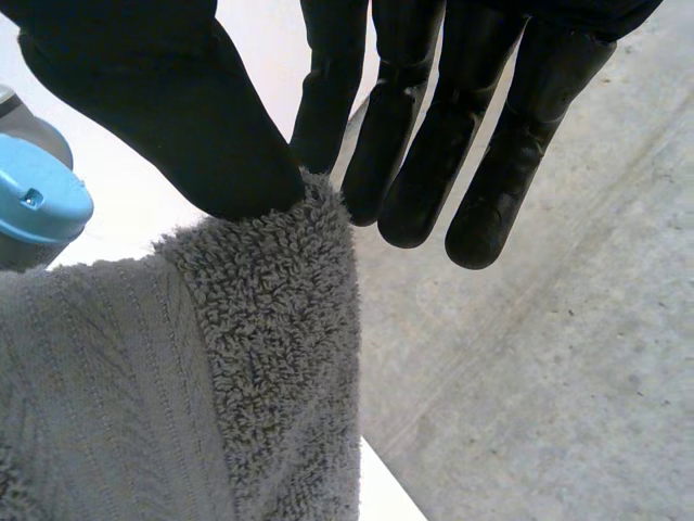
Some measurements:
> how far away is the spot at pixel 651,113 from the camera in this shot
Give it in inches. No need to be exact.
28
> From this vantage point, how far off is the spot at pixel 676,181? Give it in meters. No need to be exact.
0.67
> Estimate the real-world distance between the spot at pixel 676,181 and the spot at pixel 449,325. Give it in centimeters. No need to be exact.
43
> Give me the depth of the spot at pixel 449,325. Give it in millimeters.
799
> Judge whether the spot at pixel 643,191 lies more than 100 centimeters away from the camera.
no
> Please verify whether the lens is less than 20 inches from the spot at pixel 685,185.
no
